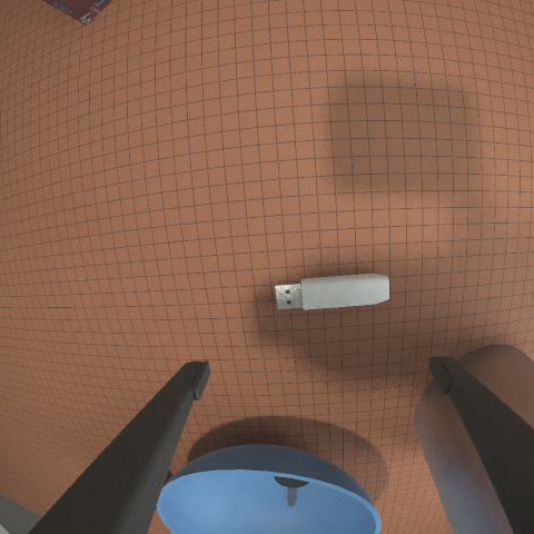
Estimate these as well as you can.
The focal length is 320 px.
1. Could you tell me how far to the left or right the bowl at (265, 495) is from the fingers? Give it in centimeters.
left 3.4
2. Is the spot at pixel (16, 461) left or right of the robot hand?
left
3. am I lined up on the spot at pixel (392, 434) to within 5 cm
No
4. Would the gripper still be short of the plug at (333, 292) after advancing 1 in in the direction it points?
Yes
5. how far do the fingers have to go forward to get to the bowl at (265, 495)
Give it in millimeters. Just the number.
52
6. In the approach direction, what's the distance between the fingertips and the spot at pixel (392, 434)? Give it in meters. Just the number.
0.058
